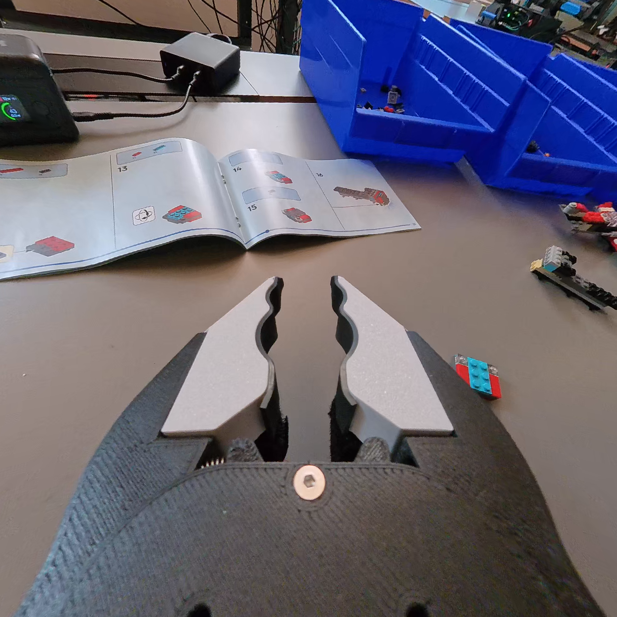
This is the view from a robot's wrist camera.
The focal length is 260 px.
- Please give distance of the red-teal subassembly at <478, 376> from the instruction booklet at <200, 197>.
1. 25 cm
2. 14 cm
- 1.
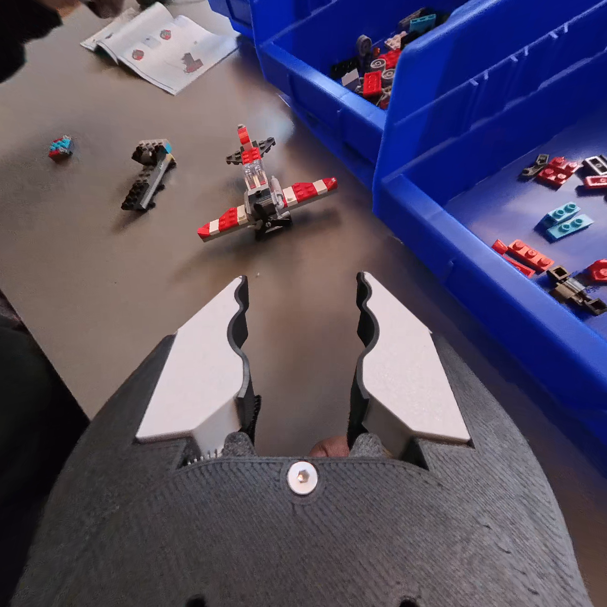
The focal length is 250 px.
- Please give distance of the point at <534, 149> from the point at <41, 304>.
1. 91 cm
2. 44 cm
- 2.
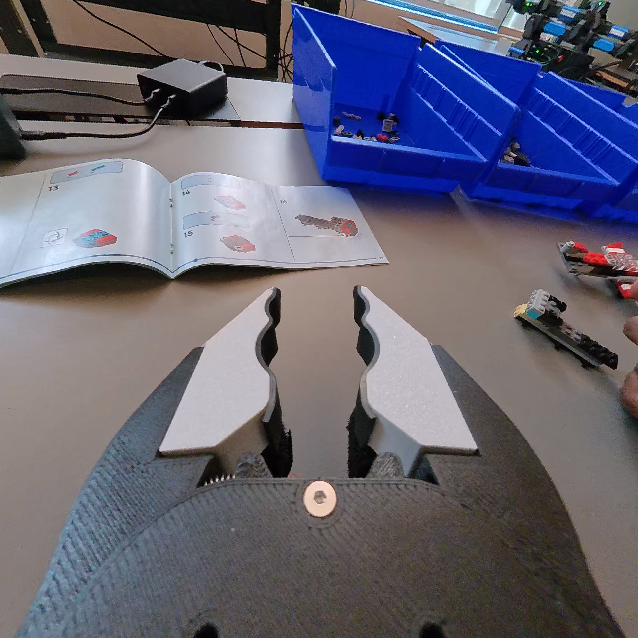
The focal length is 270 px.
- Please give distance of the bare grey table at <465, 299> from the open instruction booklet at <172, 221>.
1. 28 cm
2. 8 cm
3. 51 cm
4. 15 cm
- 1.
